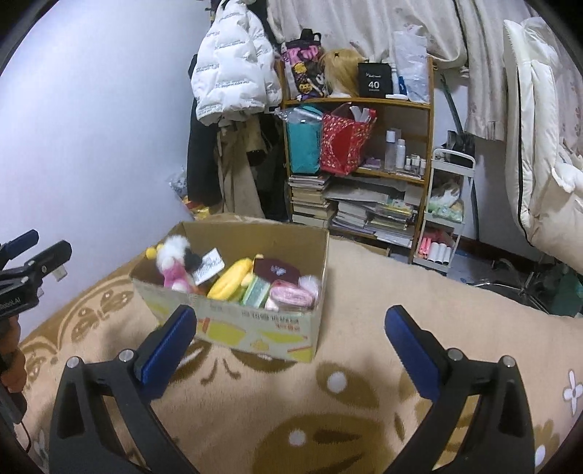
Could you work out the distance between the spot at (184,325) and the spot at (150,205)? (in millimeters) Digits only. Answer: 1294
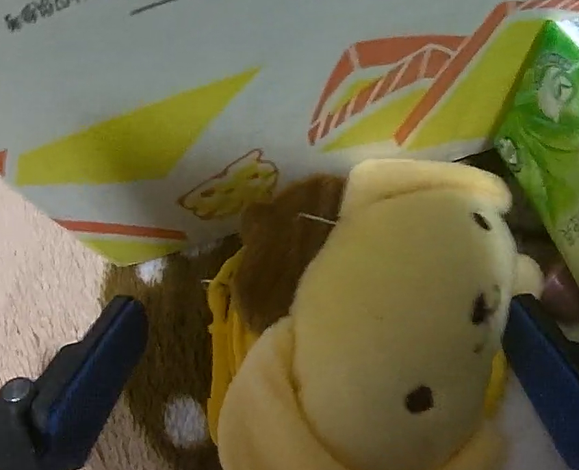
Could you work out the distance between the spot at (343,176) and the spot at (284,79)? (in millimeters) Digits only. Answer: 48
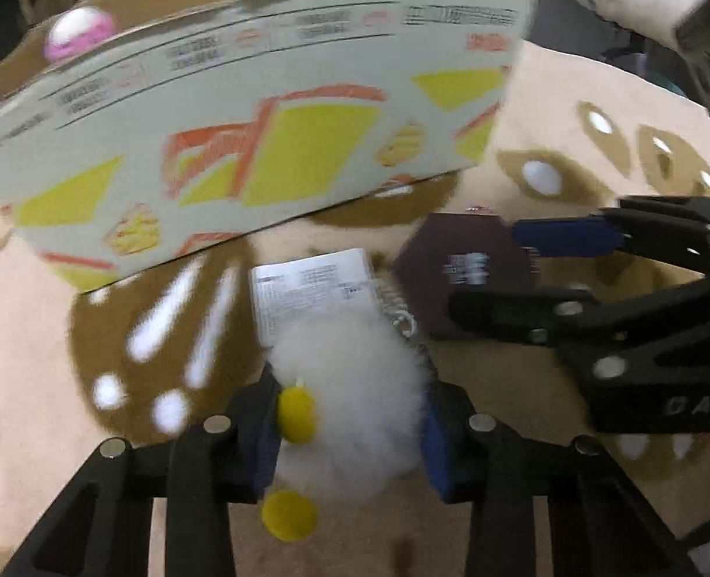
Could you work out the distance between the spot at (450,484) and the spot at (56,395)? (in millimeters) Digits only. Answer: 174
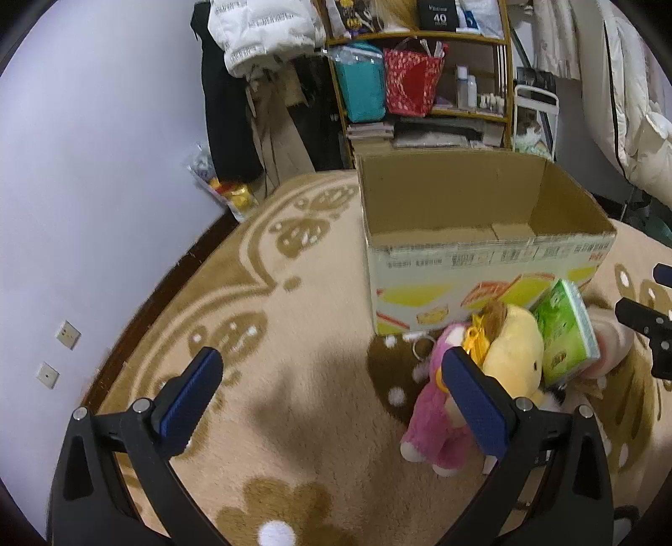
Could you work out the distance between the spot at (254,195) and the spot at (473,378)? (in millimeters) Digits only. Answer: 1108
